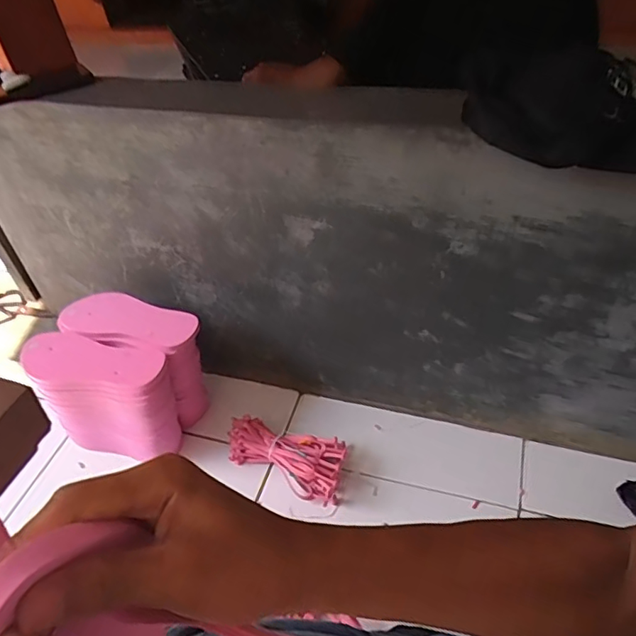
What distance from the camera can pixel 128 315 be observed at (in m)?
0.858

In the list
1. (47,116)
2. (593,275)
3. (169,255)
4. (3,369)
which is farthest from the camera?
(3,369)

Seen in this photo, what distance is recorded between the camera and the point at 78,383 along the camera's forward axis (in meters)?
0.763

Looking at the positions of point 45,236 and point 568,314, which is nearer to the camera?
point 568,314

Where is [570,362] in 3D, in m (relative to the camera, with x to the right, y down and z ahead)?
(0.351, 0.062, 0.727)

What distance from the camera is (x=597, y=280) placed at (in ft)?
2.048

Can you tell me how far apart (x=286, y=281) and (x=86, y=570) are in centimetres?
62.9

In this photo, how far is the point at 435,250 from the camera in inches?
26.36

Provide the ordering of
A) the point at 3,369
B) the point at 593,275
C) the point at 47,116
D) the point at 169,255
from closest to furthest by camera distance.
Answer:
the point at 593,275
the point at 47,116
the point at 169,255
the point at 3,369

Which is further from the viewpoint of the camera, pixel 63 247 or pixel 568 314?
pixel 63 247

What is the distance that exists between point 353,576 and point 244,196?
0.562 m

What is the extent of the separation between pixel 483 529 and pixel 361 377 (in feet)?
1.880

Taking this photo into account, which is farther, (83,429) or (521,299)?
(83,429)

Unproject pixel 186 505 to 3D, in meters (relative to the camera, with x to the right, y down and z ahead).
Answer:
(-0.058, 0.083, 0.231)

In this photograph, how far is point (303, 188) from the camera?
0.684m

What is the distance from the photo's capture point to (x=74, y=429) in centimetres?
90.5

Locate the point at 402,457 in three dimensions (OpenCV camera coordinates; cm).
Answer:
(13.9, 22.8, 85.5)

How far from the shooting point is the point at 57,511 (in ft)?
0.675

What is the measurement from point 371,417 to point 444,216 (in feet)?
1.372

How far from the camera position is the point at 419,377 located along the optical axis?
2.789 ft

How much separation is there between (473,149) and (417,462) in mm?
497

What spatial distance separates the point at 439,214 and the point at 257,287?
0.326 metres

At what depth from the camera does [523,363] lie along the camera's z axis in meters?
0.756
